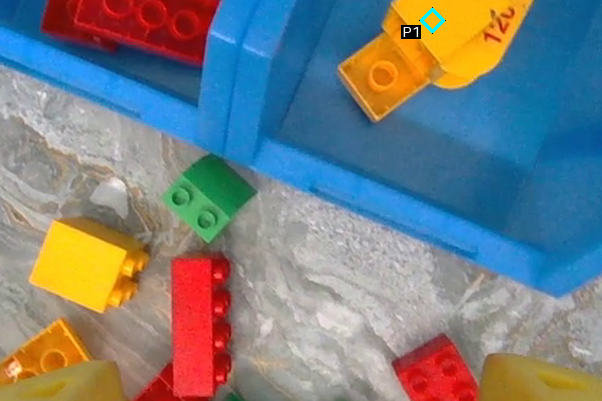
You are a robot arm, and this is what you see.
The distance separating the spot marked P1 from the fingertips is 17.1 cm.
